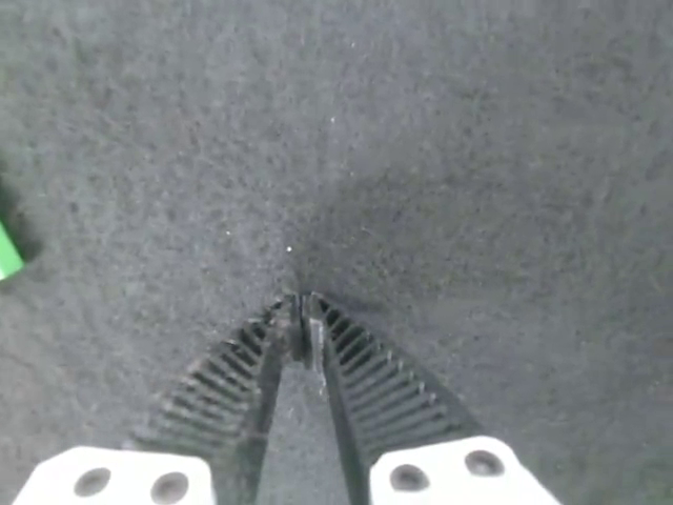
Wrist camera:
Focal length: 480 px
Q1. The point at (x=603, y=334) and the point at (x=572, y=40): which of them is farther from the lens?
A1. point at (x=603, y=334)

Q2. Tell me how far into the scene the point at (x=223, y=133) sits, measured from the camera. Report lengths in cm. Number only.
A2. 11.2

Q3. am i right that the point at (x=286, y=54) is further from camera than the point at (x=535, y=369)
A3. no

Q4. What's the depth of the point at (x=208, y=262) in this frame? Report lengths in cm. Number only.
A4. 12.2

